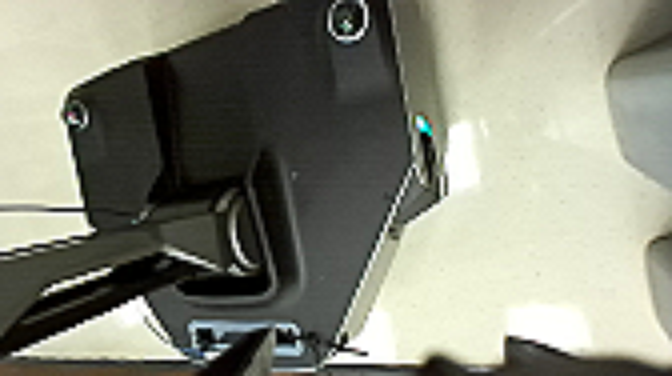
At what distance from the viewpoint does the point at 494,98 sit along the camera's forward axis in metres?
0.669

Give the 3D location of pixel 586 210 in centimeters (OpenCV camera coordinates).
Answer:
(46.7, 4.1, 67.2)

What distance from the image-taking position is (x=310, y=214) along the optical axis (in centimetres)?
51.0

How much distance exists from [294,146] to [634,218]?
63.0cm

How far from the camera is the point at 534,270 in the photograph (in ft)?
2.384

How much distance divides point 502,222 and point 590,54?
33.1 centimetres

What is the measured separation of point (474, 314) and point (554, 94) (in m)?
0.474

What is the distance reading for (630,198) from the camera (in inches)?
25.56

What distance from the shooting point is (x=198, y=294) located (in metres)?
0.580

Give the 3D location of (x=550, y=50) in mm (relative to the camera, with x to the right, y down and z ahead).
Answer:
(373, -240, 627)

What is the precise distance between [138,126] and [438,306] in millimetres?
704

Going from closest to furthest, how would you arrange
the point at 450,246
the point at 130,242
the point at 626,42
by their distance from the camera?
1. the point at 130,242
2. the point at 626,42
3. the point at 450,246

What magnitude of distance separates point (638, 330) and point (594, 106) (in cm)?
44.8

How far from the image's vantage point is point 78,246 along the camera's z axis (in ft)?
1.161

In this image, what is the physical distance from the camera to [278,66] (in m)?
0.506

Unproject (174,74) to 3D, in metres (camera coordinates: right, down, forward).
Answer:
(-0.282, -0.200, 0.632)

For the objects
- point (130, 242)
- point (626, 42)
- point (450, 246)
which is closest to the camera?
point (130, 242)

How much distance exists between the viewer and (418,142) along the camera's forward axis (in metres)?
0.463

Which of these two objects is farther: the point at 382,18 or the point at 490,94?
the point at 490,94

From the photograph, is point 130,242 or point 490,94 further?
point 490,94

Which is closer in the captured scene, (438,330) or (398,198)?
(398,198)

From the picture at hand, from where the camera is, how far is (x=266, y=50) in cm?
50.9

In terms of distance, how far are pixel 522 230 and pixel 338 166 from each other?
0.445 m
